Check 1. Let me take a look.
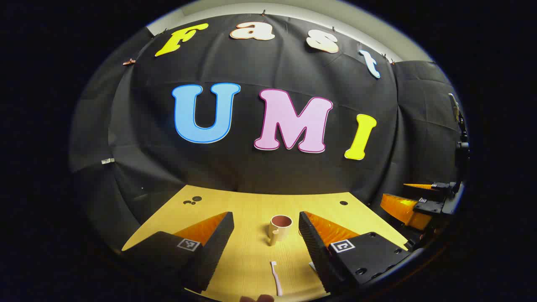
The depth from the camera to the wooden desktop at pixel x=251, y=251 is 0.336 m.
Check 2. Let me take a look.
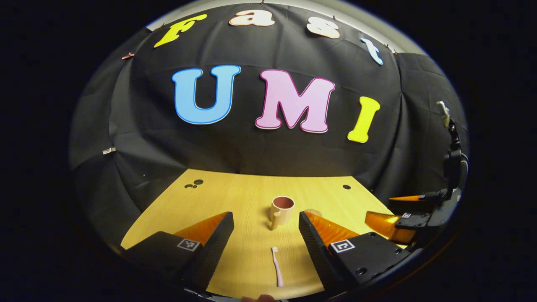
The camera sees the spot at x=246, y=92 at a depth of 0.514 m.
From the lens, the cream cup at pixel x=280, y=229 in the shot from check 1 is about 0.373 m away.
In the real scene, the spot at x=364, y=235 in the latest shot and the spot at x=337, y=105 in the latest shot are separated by 0.655 m, point to point.
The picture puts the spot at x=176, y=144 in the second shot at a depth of 0.597 m.
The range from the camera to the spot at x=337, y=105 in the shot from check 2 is 0.556 m.
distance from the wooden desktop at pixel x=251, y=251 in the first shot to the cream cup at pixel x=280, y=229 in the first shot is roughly 0.142 m
